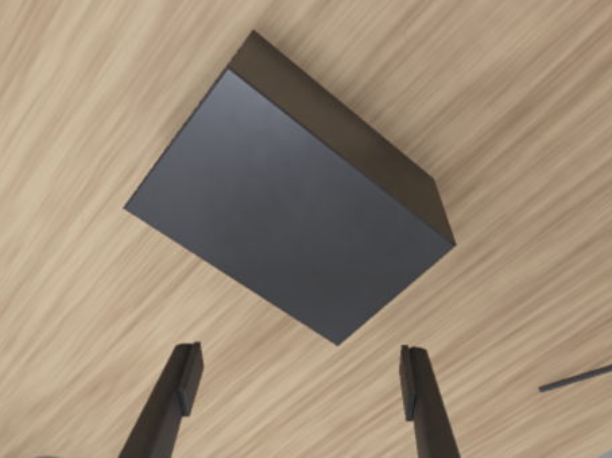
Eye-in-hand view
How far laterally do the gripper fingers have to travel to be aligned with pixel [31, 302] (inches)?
5.9 in to the left, approximately.
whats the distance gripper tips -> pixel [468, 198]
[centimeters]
About 11.9 cm straight-line.
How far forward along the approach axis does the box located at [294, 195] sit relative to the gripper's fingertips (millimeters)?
Around 39 mm to go.
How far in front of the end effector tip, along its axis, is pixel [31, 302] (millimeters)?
Estimated 97 mm.
